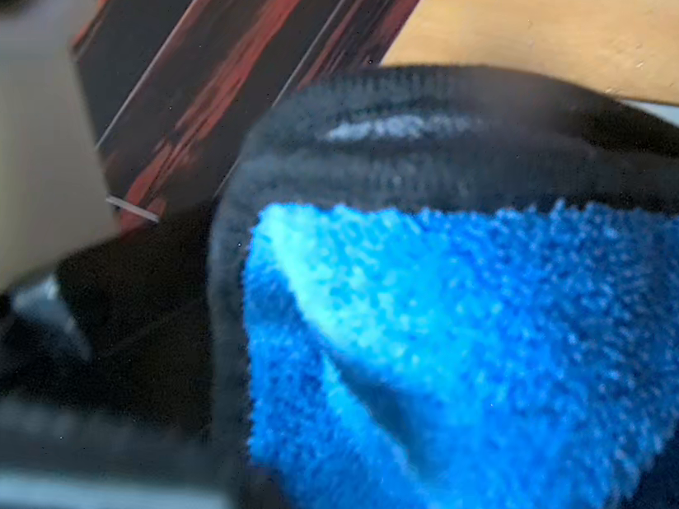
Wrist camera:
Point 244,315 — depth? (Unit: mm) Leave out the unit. 91
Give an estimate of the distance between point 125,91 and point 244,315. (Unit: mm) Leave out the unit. 537
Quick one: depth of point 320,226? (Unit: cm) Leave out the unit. 8
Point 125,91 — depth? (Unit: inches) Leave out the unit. 23
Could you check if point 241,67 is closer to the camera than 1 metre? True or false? true
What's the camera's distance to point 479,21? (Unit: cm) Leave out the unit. 46
